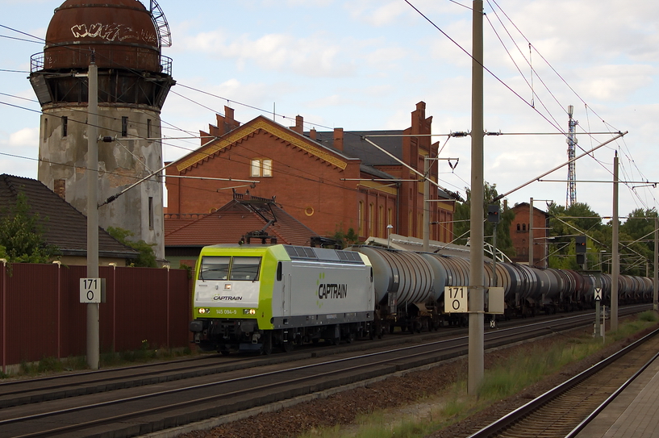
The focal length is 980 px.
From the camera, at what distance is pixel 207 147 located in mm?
68101

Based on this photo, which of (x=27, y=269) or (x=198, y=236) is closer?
(x=27, y=269)

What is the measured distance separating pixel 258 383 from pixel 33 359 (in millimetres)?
6304

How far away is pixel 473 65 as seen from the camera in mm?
19539

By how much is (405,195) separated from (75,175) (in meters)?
35.5

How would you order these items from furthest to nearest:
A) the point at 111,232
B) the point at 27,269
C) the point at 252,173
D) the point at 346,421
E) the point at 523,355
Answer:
the point at 252,173 > the point at 111,232 > the point at 523,355 > the point at 27,269 > the point at 346,421

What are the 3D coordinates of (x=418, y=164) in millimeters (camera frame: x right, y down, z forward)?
(7081, -4321, 78594)

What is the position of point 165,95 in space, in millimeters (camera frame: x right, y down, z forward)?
(-7761, -5850, 46172)

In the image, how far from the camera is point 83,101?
145ft

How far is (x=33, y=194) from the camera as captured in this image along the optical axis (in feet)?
126

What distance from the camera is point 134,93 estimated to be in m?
44.7

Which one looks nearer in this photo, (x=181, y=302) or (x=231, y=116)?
(x=181, y=302)

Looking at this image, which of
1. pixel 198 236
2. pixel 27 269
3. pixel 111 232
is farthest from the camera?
pixel 198 236

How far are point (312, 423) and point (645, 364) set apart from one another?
14.0 metres

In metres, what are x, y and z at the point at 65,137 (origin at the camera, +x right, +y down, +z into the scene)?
(-12.19, -3.77, 44.87)

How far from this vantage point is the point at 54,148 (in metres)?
45.0

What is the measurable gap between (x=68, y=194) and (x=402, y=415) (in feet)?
99.9

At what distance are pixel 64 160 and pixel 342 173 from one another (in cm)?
2339

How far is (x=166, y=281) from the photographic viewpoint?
30.1m

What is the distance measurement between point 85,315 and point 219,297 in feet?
11.9

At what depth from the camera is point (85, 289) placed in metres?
24.0

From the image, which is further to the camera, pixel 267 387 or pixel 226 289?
pixel 226 289

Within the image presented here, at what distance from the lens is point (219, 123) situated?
73.1 m
